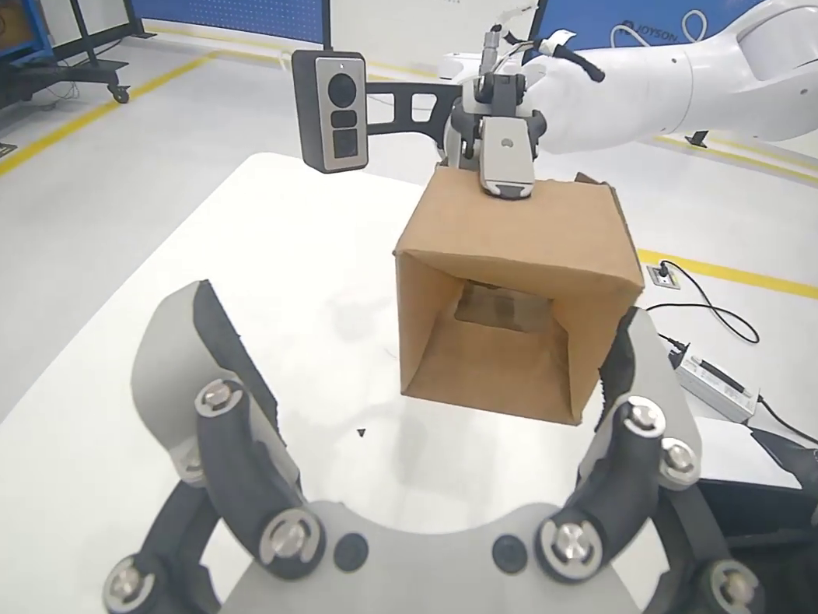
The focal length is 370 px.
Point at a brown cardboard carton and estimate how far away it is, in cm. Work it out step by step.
Location: (495, 353)
Endpoints: (495, 411), (530, 197)
Span in pixels = sqrt((530 - 495)^2 + (411 - 197)^2) = 217 px
Physical span ≈ 9.5 cm
Depth = focal length * physical span / span in pixels = 370 * 9.5 / 217 = 16.2 cm
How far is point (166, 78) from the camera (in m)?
2.214
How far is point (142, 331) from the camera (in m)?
0.348
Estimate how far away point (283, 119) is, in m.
2.058
